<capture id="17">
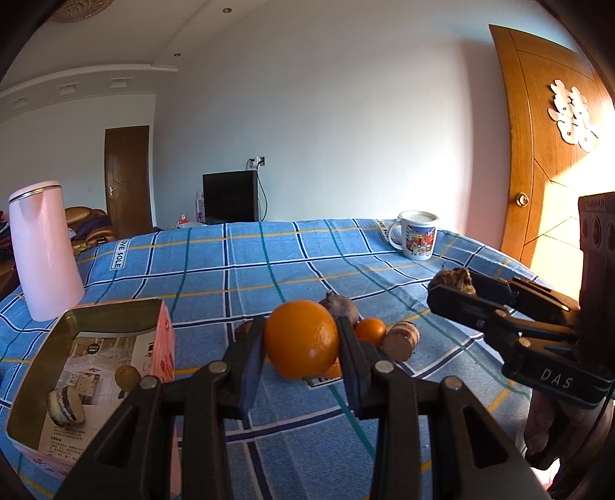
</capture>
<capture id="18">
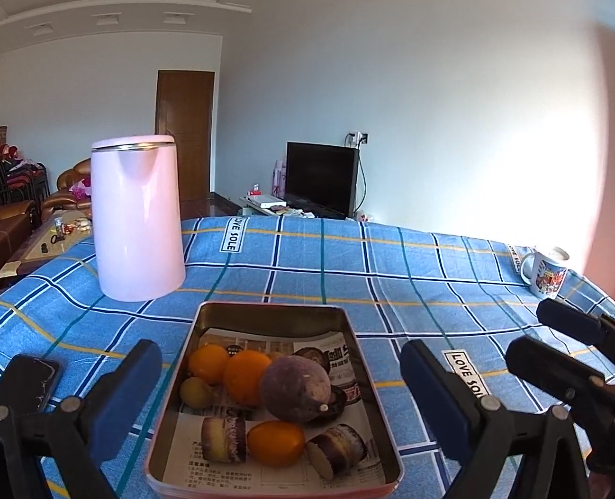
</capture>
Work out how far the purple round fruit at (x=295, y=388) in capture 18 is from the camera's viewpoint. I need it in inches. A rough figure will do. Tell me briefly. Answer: Close to 7 inches.
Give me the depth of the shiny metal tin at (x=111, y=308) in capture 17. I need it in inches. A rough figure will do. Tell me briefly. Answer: 8 inches from the camera.
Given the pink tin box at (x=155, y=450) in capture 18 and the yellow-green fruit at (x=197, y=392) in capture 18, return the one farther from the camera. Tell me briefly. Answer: the yellow-green fruit
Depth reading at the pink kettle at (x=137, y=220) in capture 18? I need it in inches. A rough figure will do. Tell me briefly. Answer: 12 inches, roughly.
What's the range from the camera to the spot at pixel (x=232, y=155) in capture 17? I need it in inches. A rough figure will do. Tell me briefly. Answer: Roughly 76 inches.
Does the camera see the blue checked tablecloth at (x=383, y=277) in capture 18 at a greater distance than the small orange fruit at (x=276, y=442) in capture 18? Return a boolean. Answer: True
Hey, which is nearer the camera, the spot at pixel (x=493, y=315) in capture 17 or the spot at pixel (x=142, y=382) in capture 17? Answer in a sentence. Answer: The spot at pixel (x=142, y=382) in capture 17 is nearer the lens.
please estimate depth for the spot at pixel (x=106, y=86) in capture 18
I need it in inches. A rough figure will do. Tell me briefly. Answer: Estimated at 110 inches.
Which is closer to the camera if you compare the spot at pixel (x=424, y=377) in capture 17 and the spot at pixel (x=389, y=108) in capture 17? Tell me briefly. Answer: Pretty sure it's the spot at pixel (x=424, y=377) in capture 17.
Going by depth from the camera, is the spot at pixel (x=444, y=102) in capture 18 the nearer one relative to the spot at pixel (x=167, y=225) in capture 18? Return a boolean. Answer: False
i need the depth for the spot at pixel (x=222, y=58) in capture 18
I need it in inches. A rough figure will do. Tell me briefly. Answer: 142 inches, roughly.
